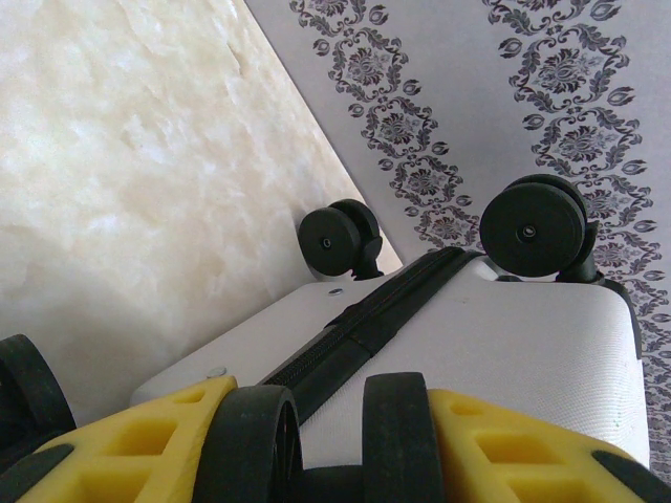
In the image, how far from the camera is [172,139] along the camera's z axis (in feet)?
0.907

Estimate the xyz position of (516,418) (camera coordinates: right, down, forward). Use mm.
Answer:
(34, 29, 74)

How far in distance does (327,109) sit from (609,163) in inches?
9.25

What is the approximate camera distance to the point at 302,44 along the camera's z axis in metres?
0.344

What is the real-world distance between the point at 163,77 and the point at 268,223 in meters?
0.128

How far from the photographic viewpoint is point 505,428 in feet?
0.232

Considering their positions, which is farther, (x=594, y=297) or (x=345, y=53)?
(x=345, y=53)

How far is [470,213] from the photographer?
0.399 metres

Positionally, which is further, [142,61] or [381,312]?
[142,61]

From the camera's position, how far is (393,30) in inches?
12.09

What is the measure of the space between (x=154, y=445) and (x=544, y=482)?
63 mm

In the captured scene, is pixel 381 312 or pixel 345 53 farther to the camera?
pixel 345 53

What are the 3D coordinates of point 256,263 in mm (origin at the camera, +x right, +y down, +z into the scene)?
(-56, 7, 320)

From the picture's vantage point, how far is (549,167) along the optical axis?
13.14 inches

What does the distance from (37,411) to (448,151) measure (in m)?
0.334

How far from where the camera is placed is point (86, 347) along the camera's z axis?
225 mm

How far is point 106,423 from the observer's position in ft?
0.230
